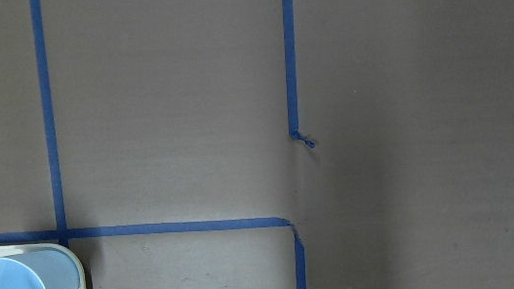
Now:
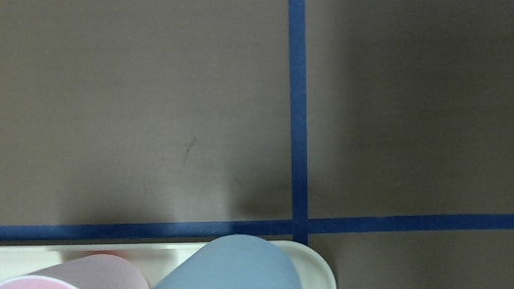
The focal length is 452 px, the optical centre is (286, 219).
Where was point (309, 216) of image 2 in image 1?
[68, 227]
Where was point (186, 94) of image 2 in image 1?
out of view
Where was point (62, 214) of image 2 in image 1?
out of view
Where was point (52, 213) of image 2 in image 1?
out of view
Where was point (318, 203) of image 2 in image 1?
[72, 219]
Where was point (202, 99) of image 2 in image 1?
out of view
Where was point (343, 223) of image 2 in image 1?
[89, 231]
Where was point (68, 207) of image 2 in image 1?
out of view
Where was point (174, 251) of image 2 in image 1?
out of view
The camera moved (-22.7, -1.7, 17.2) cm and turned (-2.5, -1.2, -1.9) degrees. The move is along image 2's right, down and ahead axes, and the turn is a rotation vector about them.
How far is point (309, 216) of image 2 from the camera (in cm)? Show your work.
Match in image 1: (68, 227)
Lens distortion: small
Without the rotation = (68, 227) rotated by (2.5, 1.2, 1.9) degrees = (80, 200)
Disparity in x = 80 − 309 = -229 px
Pixels from centre = 80 − 286 = -206 px
Depth = (focal length × move right − pixels from centre × move ahead) ÷ disparity = (452 × (-22.7) − (-206) × 17.2) ÷ (-229) = (-10260.4 − (-3543.2)) ÷ (-229) = -6717.2 ÷ (-229) = 29.3 cm
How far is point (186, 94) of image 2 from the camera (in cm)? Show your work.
Match in image 1: out of view, so can't triangulate
Depth ≈ 27.8 cm
